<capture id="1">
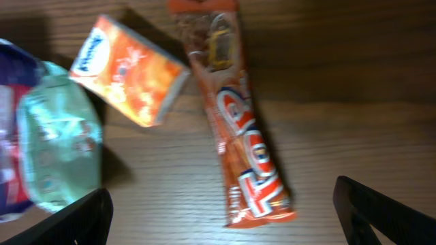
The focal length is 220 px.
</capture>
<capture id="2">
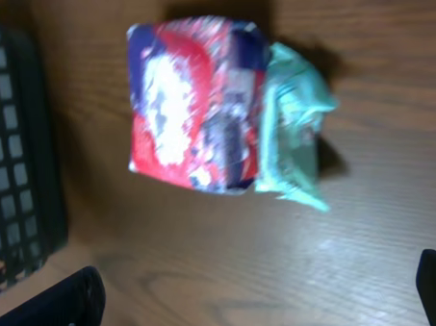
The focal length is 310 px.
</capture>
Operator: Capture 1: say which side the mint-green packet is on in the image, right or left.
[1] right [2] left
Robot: 2
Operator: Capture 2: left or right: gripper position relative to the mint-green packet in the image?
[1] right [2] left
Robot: 2
